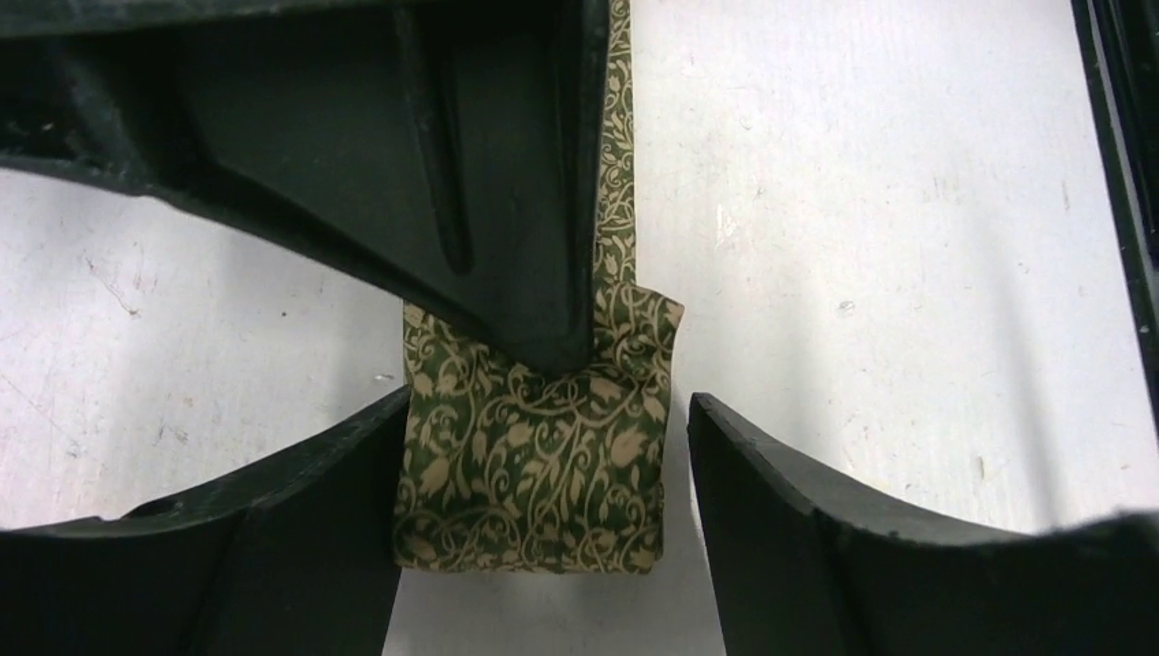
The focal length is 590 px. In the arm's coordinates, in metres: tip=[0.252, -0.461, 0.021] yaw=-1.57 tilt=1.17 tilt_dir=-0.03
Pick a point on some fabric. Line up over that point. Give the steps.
Fabric: at (533, 457)
Going straight down, the gripper lands at: (556, 402)
Offset right in the image ≈ -0.006 m
Offset up in the image ≈ -0.016 m
Image right, in the arm's axes = (cos(yaw), sin(yaw)) = (cos(-1.57), sin(-1.57)) = (0.001, -1.000)
Image up, in the arm's axes = (-sin(yaw), cos(yaw)) = (1.000, 0.001)
Move = offset right · image right + offset up · image up = -0.006 · (0.001, -1.000) + (-0.016) · (1.000, 0.001) = (-0.016, 0.006) m
Target = tip + move = (0.252, -0.461) + (-0.016, 0.006) = (0.236, -0.455) m
Length of the move = √((-0.016)² + 0.006²) = 0.017 m
Lined up before the move (within 0.02 m)? 0.017 < 0.02, so yes
